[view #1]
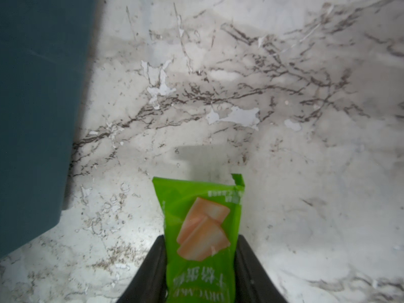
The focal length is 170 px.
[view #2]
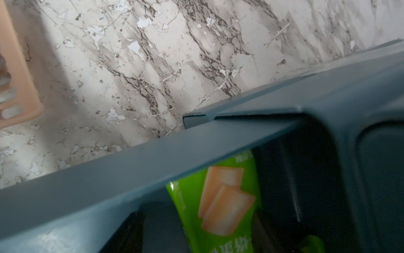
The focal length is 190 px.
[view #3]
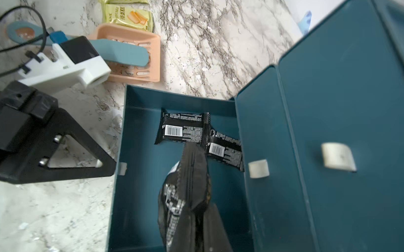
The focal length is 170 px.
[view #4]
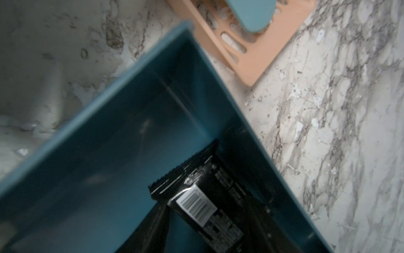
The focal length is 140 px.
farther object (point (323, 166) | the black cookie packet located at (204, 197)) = point (323, 166)
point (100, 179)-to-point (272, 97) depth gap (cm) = 4.1
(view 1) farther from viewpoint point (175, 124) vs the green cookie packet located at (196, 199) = point (175, 124)
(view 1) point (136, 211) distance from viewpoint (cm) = 11.5
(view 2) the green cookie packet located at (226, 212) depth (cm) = 9.9
